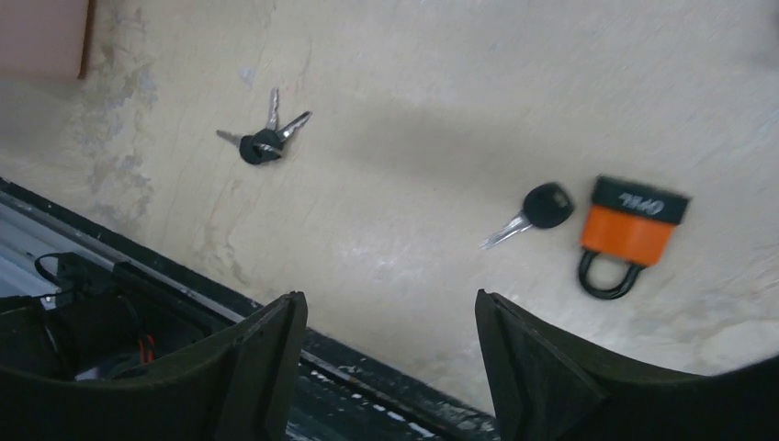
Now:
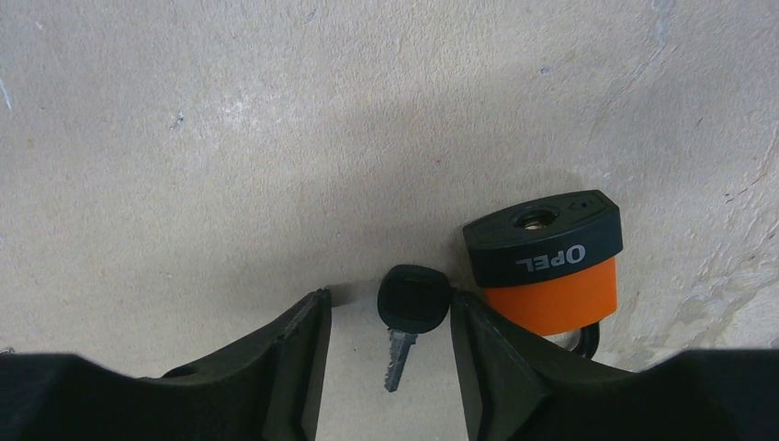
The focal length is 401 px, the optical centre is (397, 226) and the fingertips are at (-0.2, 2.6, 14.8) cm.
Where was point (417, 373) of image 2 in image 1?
[514, 245]
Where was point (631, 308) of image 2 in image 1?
[662, 285]
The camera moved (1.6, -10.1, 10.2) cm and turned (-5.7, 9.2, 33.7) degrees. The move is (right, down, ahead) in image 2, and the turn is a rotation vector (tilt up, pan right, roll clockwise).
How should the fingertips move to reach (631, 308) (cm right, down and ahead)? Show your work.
In image 1: (662, 285)
Lens distortion: small
Without the rotation = (662, 285) rotated by (5.7, -9.2, -33.7) degrees = (561, 117)
Parallax in y = 117 - 308 = -191 px
Pixels from centre = 117 - 226 = -109 px
Depth = (focal length * move down - pixels from centre * move ahead) / parallax = (401 * (-10.1) - (-109) * 10.2) / (-191) = (-4050.1 - (-1111.8)) / (-191) = -2938.3 / (-191) = 15.4 cm
Right of the camera = (x - centre x) * depth / focal length = (631 - 397) * 15.4 / 401 = 9.0 cm
Down from the camera = (y - centre y) * depth / focal length = (308 - 226) * 15.4 / 401 = 3.1 cm
Offset = (right, down, depth) - fingertips = (9.0, 3.1, 15.4) - (-0.2, 2.6, 14.8) = (9.2, 0.5, 0.6) cm
Between the fingers? no
